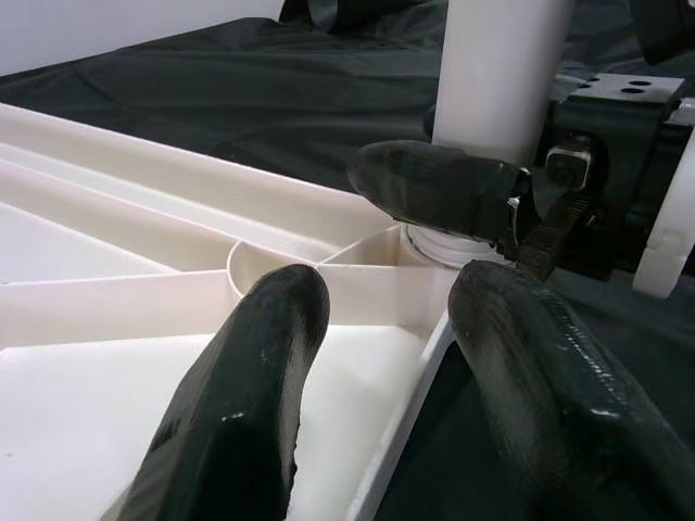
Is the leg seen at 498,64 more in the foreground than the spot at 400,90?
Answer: Yep.
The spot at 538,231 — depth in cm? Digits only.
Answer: 12.1
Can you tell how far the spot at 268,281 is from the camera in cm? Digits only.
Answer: 8.8
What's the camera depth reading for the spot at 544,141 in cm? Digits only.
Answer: 13.3
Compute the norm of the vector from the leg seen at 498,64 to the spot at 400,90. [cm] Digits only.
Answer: 24.4
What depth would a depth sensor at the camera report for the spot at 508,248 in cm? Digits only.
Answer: 12.4
